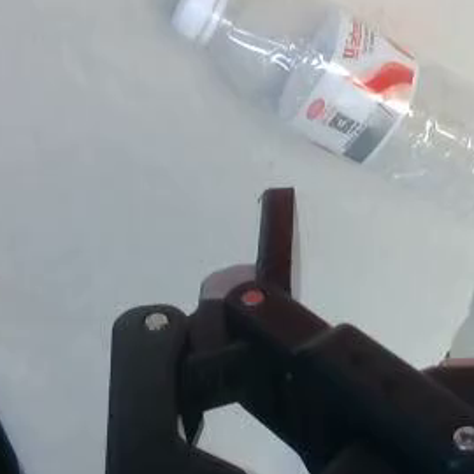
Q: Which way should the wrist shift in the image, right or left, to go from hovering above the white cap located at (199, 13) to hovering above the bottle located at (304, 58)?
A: right
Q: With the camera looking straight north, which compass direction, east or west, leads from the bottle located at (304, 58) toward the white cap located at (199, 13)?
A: west
